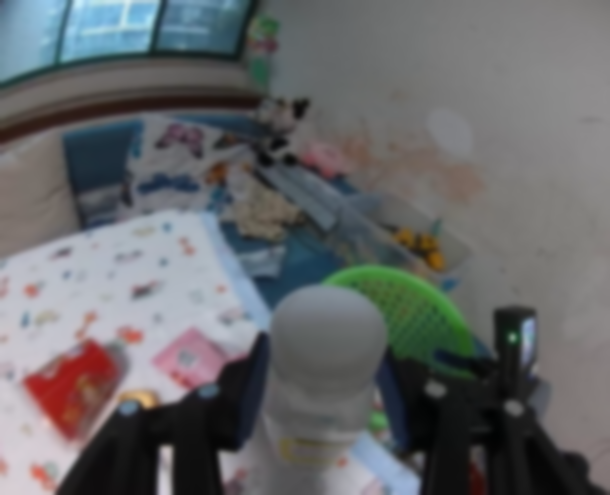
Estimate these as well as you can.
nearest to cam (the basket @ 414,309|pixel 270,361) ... Pixel 270,361.
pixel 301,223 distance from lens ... 117.4 cm.
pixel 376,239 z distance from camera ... 83.4 cm.
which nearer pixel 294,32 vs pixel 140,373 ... Pixel 140,373.
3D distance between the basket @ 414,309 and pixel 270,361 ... 42.6 cm.
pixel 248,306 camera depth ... 38.5 cm.
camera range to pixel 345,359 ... 8.5 cm.
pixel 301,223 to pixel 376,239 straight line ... 42.1 cm.
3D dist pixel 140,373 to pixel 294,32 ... 173.7 cm.
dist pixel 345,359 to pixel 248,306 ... 31.8 cm.
